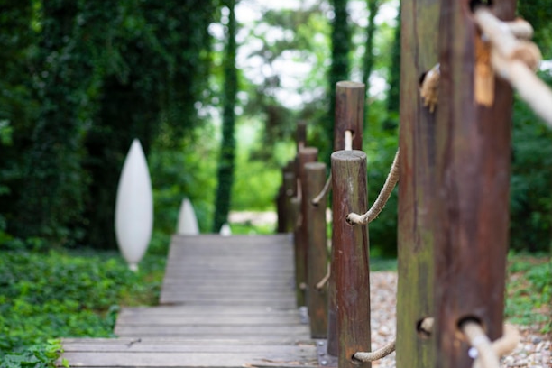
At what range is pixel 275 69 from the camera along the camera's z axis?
15.1 m

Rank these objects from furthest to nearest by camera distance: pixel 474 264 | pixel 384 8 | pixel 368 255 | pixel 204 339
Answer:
1. pixel 384 8
2. pixel 204 339
3. pixel 368 255
4. pixel 474 264

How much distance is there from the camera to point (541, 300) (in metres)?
4.74

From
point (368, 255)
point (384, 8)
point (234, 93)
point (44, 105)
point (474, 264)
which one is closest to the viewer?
point (474, 264)

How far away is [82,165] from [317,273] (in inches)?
274

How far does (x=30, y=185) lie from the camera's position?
25.9ft

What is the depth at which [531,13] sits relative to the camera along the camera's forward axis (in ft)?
30.4

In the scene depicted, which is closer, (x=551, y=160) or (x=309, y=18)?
(x=551, y=160)

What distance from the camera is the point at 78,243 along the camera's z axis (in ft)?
32.6

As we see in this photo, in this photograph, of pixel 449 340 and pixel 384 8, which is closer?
pixel 449 340

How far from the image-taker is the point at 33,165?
785cm

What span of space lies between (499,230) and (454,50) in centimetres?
32

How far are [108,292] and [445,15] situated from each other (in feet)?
16.4

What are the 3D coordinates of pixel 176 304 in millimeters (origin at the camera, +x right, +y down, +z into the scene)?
(-817, 987, 5510)

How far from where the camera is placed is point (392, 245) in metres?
10.3

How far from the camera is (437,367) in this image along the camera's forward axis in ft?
4.06

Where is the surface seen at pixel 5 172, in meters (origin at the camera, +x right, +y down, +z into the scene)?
(-3.32, -0.14, 8.24)

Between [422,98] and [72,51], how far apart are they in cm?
675

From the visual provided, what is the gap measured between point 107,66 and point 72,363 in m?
6.00

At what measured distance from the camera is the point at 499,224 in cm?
113

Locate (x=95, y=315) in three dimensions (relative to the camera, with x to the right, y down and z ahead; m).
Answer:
(-1.33, 0.96, 4.93)

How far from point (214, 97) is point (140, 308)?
300 inches

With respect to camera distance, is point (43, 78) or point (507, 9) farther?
point (43, 78)
